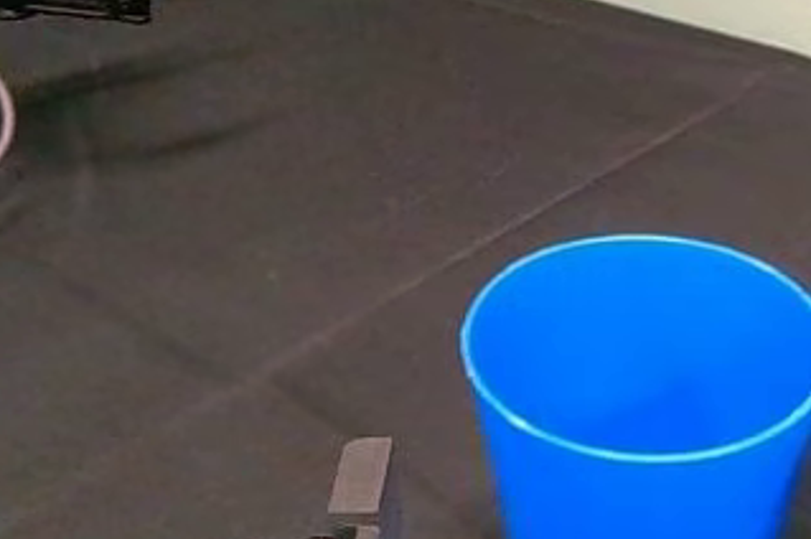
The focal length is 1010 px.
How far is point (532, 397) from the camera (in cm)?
20.3
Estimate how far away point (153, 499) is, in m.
0.251
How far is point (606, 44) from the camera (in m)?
0.527
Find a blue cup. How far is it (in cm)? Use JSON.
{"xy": [652, 436], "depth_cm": 21.9}
